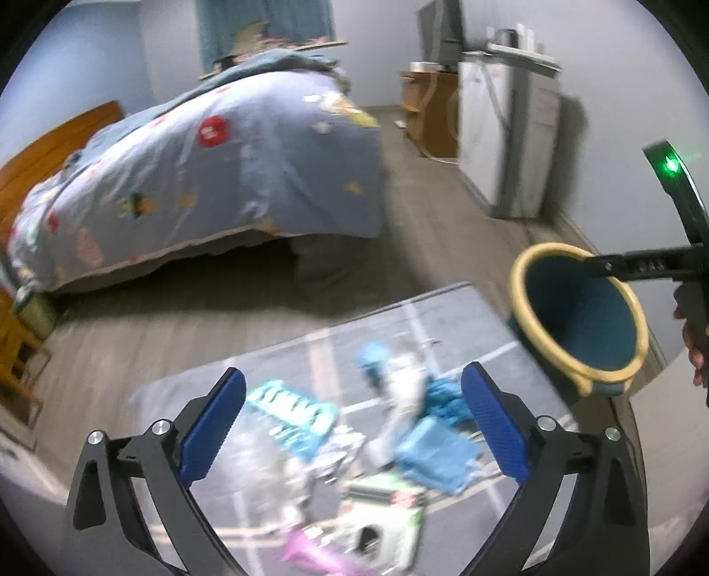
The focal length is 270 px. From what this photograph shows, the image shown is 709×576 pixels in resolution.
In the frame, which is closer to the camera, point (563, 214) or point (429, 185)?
point (563, 214)

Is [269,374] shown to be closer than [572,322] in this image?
Yes

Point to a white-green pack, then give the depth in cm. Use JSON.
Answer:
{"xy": [386, 510], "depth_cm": 18.4}

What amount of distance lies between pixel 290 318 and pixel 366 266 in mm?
261

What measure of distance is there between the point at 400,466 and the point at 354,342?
0.161 metres

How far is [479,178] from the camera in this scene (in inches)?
35.96

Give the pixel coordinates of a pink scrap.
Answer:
(306, 550)

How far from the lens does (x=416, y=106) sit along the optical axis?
1.196 metres

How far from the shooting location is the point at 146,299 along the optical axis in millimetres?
780

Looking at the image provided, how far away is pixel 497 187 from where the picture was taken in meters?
0.809

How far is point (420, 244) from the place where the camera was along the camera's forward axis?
817 millimetres

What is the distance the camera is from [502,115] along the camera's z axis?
2.053 ft

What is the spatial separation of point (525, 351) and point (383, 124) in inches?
90.85

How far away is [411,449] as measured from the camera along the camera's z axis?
20.6 centimetres

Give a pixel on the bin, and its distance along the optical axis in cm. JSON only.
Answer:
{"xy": [519, 288], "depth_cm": 31.5}

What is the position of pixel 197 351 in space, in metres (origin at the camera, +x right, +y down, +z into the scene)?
(-0.411, 0.153, 0.617)

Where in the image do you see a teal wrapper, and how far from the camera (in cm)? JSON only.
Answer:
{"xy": [293, 412], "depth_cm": 27.0}

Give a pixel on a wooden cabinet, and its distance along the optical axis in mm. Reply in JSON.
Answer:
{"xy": [430, 115], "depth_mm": 1165}

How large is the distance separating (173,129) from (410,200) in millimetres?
859

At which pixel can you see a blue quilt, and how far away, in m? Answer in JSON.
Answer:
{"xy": [200, 169], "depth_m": 0.492}

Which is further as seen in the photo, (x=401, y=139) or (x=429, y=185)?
(x=401, y=139)

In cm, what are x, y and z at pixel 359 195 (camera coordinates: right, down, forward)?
(0.8, -20.0, 53.6)

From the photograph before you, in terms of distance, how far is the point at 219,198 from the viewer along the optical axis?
0.534 m
